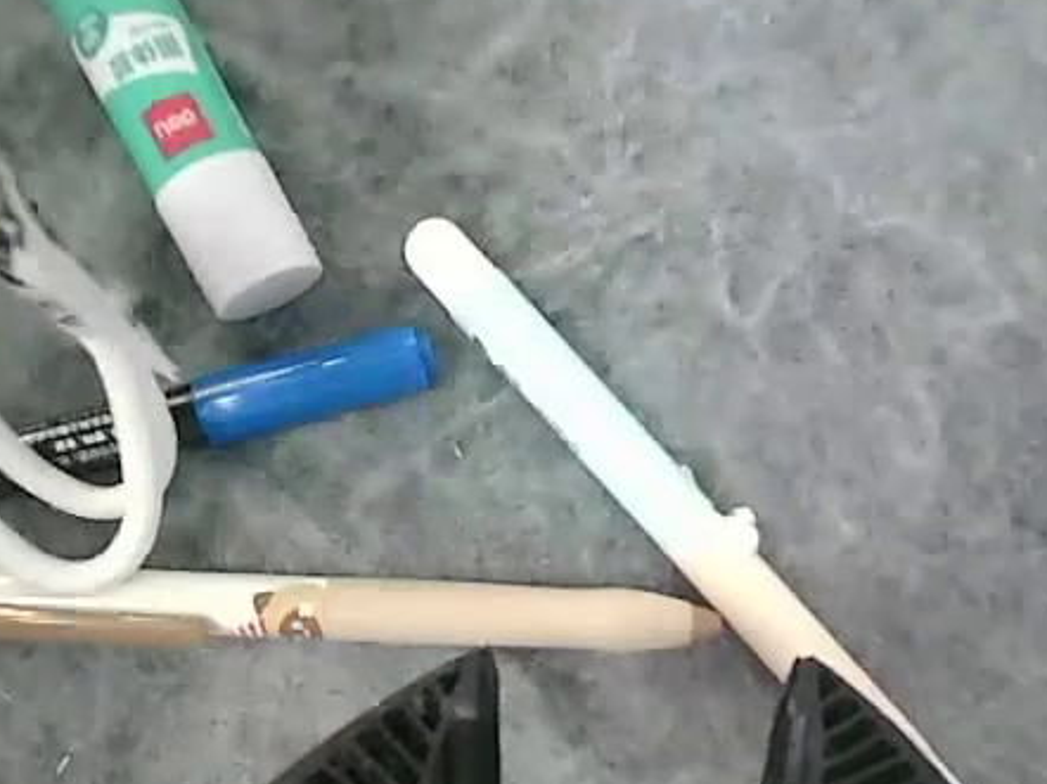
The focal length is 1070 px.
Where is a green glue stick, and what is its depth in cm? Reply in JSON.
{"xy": [166, 88], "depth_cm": 18.7}
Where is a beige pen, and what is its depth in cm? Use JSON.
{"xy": [283, 612], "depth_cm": 18.3}
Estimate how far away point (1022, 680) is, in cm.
19.3
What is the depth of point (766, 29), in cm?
21.7
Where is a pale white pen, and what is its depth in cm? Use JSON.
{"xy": [595, 434], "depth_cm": 18.9}
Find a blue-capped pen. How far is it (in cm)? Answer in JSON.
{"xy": [306, 387], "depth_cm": 18.8}
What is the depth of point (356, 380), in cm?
18.8
